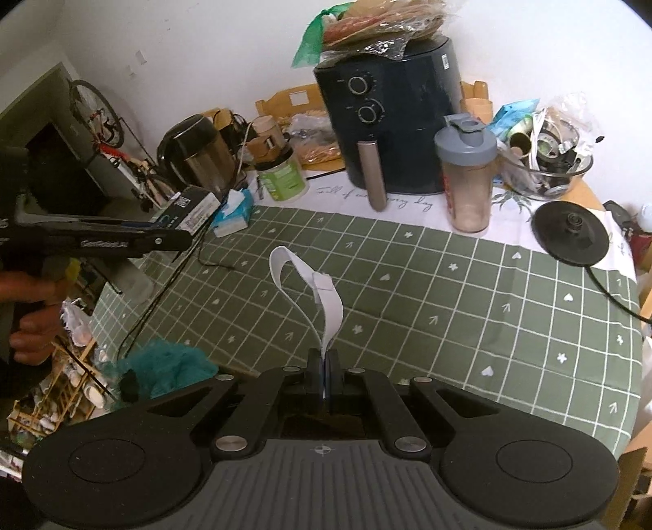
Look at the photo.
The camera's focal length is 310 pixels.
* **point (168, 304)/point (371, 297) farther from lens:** point (168, 304)
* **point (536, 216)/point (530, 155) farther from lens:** point (536, 216)
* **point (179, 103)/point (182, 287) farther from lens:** point (179, 103)
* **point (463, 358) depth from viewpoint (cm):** 33.3
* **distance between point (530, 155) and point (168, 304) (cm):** 72.1
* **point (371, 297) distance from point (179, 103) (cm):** 144.0
